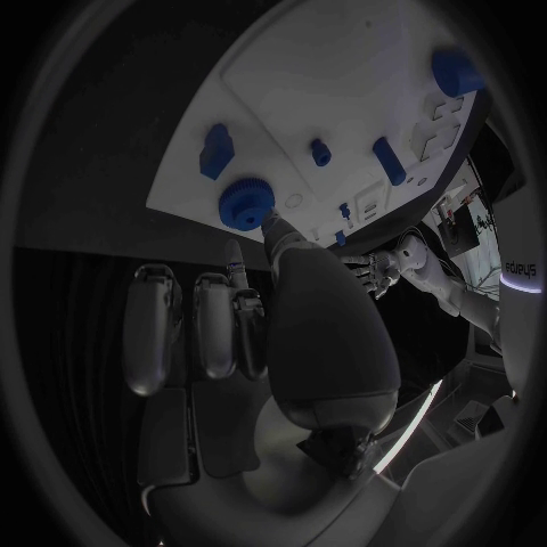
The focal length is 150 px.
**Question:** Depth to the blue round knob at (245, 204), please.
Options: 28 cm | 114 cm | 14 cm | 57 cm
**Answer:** 14 cm

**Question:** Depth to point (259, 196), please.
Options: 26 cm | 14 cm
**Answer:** 14 cm

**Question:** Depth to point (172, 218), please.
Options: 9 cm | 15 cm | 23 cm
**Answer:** 15 cm

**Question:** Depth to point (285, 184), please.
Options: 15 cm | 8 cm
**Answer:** 15 cm

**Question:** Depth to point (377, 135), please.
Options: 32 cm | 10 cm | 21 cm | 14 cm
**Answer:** 10 cm

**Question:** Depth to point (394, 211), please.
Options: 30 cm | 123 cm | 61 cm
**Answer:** 30 cm

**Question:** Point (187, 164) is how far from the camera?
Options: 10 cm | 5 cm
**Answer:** 10 cm

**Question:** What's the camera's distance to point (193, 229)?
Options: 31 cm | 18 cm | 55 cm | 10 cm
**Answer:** 18 cm

